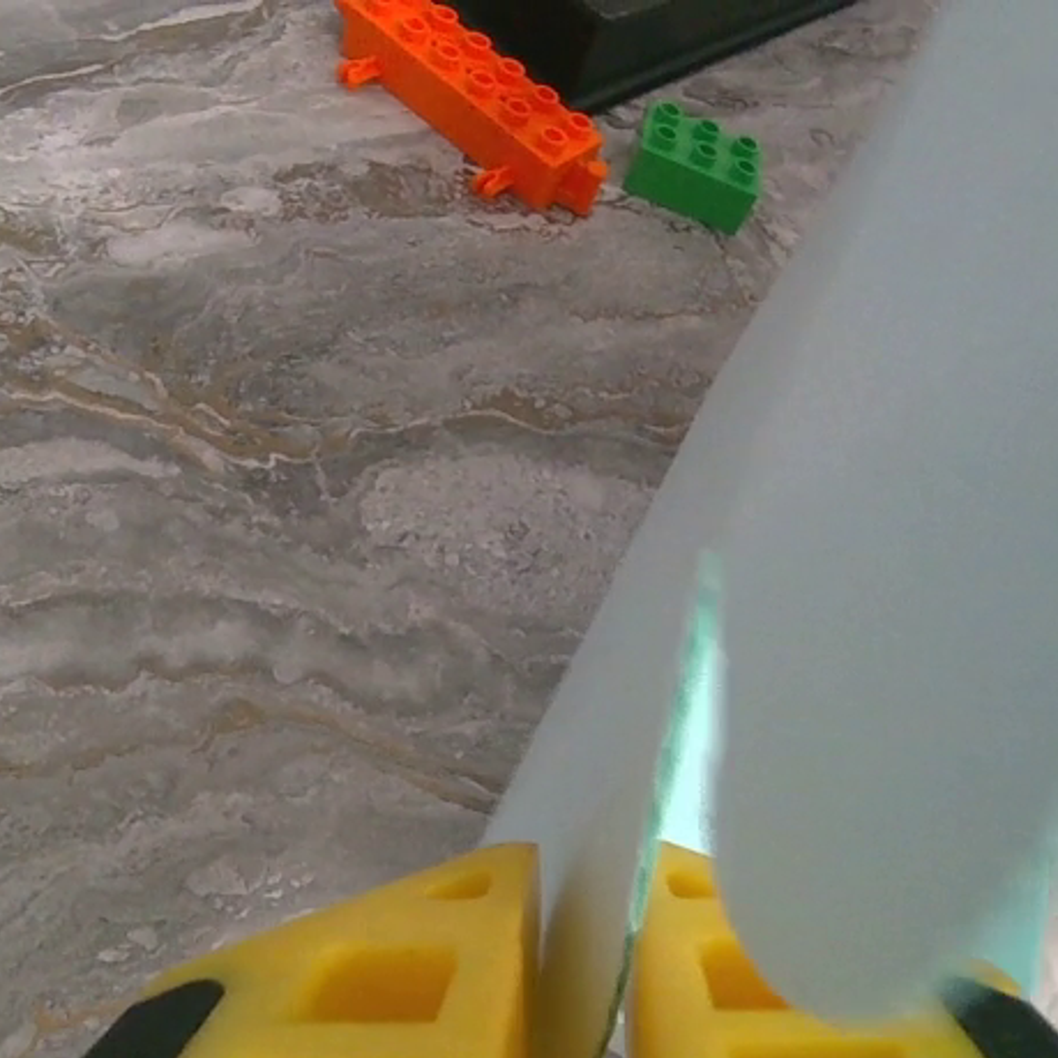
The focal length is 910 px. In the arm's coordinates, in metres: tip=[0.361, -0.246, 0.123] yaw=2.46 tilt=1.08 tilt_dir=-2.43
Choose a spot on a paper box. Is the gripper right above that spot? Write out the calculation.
Paper box: at (966, 464)
Spot straight below the gripper: (574, 894)
Gap right in the picture ≈ 0.007 m
Gap up in the picture ≈ 0.013 m
Picture right, in the arm's axes = (cos(yaw), sin(yaw)) = (cos(2.46), sin(2.46)) = (-0.777, 0.630)
Picture up, in the arm's axes = (-sin(yaw), cos(yaw)) = (-0.630, -0.777)
Move = gap right × picture right + gap up × picture up = 0.007 × (-0.777, 0.630) + 0.013 × (-0.630, -0.777) = (-0.014, -0.006) m
New position = tip + move = (0.361, -0.246) + (-0.014, -0.006) = (0.347, -0.252) m
Length of the move = √((-0.014)² + (-0.006)²) = 0.015 m
Lined up (within 0.02 m)? 0.015 < 0.02, so yes
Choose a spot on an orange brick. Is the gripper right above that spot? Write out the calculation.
Orange brick: at (471, 95)
Spot straight below the gripper: (574, 894)
Gap right in the picture ≈ -0.013 m
Gap up in the picture ≈ 0.280 m
Picture right, in the arm's axes = (cos(yaw), sin(yaw)) = (cos(2.46), sin(2.46)) = (-0.777, 0.630)
Picture up, in the arm's axes = (-sin(yaw), cos(yaw)) = (-0.630, -0.777)
Move = gap right × picture right + gap up × picture up = -0.013 × (-0.777, 0.630) + 0.280 × (-0.630, -0.777) = (-0.166, -0.226) m
New position = tip + move = (0.361, -0.246) + (-0.166, -0.226) = (0.195, -0.472) m
Length of the move = √((-0.166)² + (-0.226)²) = 0.280 m
Lined up (within 0.02 m)? 0.280 ≥ 0.02, so no
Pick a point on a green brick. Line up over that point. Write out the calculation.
Green brick: at (694, 167)
Spot straight below the gripper: (574, 894)
Gap right in the picture ≈ 0.070 m
Gap up in the picture ≈ 0.280 m
Picture right, in the arm's axes = (cos(yaw), sin(yaw)) = (cos(2.46), sin(2.46)) = (-0.777, 0.630)
Picture up, in the arm's axes = (-sin(yaw), cos(yaw)) = (-0.630, -0.777)
Move = gap right × picture right + gap up × picture up = 0.070 × (-0.777, 0.630) + 0.280 × (-0.630, -0.777) = (-0.231, -0.173) m
New position = tip + move = (0.361, -0.246) + (-0.231, -0.173) = (0.130, -0.419) m
Length of the move = √((-0.231)² + (-0.173)²) = 0.289 m
Lined up before the move (within 0.02 m)? 0.289 ≥ 0.02, so no
